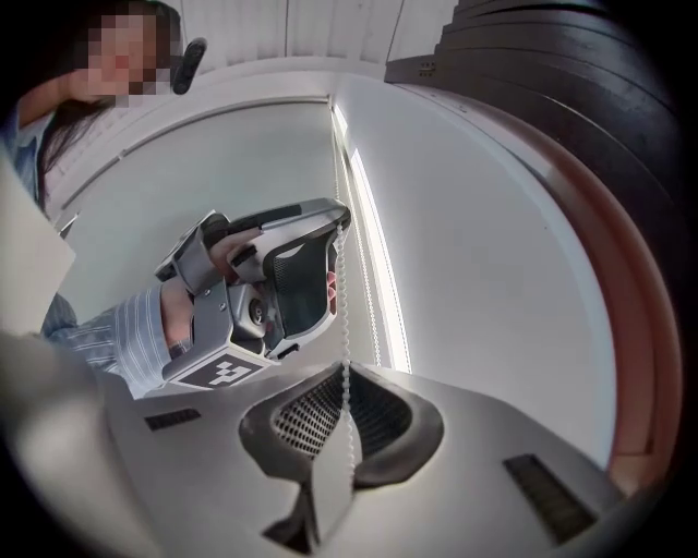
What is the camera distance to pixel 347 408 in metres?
0.09

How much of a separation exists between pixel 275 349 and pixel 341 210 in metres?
0.12

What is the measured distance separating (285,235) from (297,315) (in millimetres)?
63

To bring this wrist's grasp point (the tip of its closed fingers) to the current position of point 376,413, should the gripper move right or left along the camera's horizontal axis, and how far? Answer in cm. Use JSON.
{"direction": "right", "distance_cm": 2.2}

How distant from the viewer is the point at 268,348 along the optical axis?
0.376ft

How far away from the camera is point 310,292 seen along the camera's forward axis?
0.442 feet

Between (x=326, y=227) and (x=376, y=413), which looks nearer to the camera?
(x=376, y=413)

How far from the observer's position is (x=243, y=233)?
105mm

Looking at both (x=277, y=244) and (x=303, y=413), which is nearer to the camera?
(x=303, y=413)

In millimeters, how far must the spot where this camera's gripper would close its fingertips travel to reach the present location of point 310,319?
38

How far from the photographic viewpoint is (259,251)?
0.372 feet

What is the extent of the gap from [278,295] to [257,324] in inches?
1.26

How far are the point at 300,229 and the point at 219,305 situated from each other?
76 millimetres

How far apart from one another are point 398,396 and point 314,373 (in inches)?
1.96

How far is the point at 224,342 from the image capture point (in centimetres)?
7.0

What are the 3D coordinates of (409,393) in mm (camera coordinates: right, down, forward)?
(28, 54, 66)

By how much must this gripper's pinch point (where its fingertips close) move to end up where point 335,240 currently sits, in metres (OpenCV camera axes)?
(-0.006, -0.089, 0.042)

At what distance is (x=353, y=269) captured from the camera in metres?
0.32

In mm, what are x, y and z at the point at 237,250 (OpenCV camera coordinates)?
(-81, -21, 105)

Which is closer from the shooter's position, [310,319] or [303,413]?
[303,413]

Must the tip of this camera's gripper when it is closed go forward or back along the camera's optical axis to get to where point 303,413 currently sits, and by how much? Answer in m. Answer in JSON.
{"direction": "back", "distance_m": 0.041}

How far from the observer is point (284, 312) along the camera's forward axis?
0.411 feet

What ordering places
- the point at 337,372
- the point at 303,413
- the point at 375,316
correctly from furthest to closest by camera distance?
the point at 375,316
the point at 337,372
the point at 303,413

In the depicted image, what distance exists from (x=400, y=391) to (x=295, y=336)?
0.281 ft

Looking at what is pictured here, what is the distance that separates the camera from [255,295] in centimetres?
10.5

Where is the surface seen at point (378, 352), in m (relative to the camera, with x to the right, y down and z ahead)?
(0.049, 0.119, 0.253)

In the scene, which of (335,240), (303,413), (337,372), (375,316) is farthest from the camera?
(375,316)
